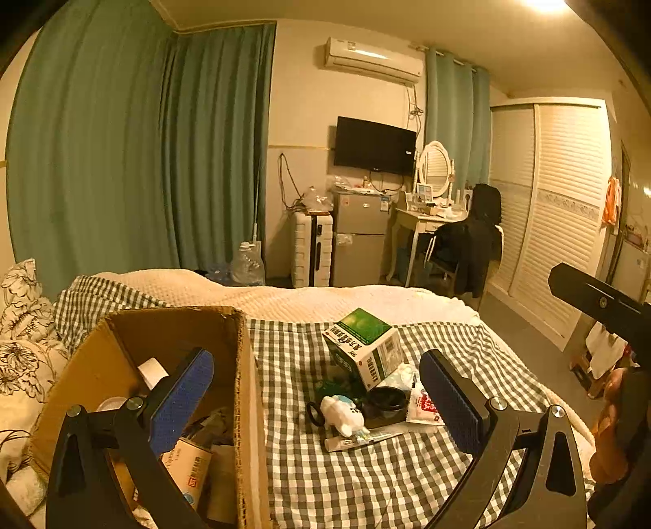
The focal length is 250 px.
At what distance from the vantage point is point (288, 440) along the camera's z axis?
11.34 inches

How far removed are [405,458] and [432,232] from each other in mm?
1831

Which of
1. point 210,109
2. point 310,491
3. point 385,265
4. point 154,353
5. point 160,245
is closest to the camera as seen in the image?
point 310,491

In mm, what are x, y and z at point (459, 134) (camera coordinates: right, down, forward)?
(1402, -1407, 1843)

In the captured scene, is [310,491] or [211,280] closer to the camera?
[310,491]

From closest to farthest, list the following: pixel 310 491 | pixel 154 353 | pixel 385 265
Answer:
pixel 310 491, pixel 154 353, pixel 385 265

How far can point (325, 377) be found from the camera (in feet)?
1.320

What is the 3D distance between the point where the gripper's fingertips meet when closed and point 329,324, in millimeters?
379

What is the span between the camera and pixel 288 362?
41.4 cm

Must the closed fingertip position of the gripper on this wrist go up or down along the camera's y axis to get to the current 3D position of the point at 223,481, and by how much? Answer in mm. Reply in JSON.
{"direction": "down", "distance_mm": 178}

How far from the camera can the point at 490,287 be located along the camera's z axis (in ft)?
7.129

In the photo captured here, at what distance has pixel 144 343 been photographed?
0.295 m

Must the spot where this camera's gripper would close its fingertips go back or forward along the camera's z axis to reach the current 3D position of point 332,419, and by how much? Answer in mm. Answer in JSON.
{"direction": "forward", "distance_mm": 160}

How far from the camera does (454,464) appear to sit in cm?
22.3

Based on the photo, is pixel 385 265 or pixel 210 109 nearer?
pixel 210 109

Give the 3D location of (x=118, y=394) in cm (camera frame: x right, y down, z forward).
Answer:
(-29.1, 17.1, 25.1)

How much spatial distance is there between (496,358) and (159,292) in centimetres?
72.0

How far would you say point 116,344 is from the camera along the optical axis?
0.906ft

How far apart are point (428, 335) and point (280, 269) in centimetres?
187.8

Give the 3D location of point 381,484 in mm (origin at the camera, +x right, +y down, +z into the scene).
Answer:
(81, 253, 220)

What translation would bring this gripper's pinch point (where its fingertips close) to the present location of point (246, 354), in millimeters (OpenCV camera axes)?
(-74, 46, 121)

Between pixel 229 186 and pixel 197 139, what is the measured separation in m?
0.524

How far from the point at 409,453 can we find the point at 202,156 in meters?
2.252

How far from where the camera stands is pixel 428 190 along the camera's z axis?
6.502 feet

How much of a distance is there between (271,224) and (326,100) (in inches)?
46.83

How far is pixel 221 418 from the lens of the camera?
25.7cm

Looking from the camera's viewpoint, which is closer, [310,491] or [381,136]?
[310,491]
